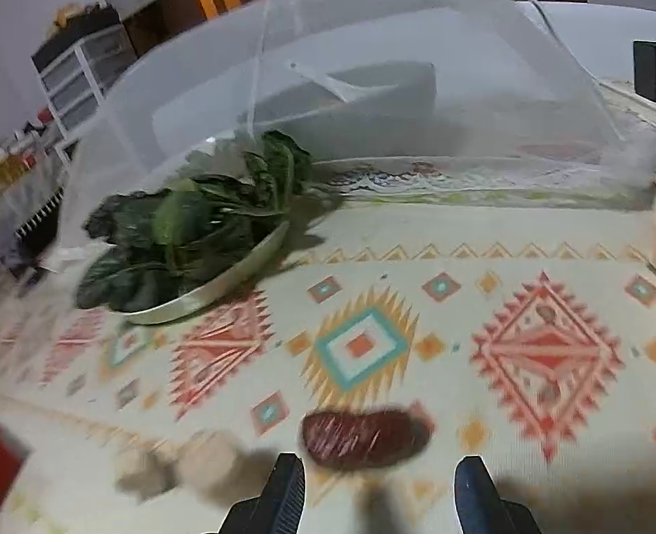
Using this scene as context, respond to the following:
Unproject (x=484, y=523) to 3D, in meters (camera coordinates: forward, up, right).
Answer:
(0.075, -0.055, 0.034)

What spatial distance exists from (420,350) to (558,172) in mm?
156

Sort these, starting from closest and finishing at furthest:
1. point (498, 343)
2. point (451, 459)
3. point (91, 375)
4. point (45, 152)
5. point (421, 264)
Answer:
1. point (451, 459)
2. point (498, 343)
3. point (421, 264)
4. point (91, 375)
5. point (45, 152)

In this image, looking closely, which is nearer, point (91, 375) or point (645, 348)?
point (645, 348)

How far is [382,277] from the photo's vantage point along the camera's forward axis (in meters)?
0.25

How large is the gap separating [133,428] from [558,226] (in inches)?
11.29

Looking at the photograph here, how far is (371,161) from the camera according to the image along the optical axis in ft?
1.03

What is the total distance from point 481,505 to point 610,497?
2.86 inches

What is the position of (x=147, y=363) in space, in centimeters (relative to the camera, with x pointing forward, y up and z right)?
(26.0, -5.9, -12.2)

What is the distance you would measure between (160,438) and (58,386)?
15.2 cm

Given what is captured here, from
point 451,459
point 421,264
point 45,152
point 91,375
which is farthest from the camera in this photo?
point 45,152

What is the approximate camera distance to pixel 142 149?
18.98 inches

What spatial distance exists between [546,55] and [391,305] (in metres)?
0.20

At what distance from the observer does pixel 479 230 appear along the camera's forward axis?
258mm

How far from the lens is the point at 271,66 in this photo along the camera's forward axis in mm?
357

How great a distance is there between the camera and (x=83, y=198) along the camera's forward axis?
497mm

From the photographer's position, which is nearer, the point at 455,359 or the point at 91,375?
the point at 455,359

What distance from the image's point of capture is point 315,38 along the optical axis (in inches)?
14.05

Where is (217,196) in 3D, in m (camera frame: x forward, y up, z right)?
(0.279, 0.050, -0.075)

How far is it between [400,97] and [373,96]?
0.068 ft

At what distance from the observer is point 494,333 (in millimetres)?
188

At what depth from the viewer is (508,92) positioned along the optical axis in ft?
0.86

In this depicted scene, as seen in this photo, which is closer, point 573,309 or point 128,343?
point 573,309
